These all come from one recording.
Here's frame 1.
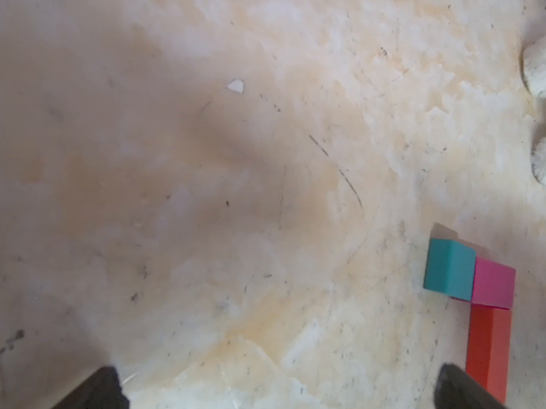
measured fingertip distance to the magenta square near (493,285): 0.195 m
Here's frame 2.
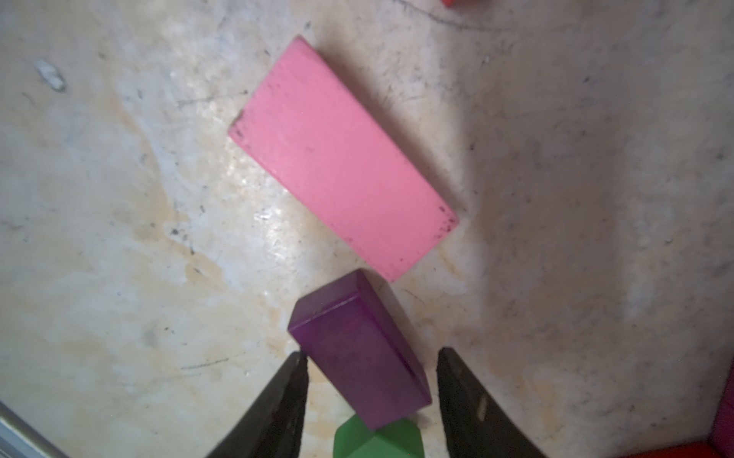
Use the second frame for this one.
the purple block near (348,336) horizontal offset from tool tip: left: 0.007 m
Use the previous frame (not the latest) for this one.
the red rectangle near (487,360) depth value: 0.219 m
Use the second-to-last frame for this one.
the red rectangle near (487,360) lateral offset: right: 0.142 m
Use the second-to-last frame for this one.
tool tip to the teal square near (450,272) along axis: 0.091 m
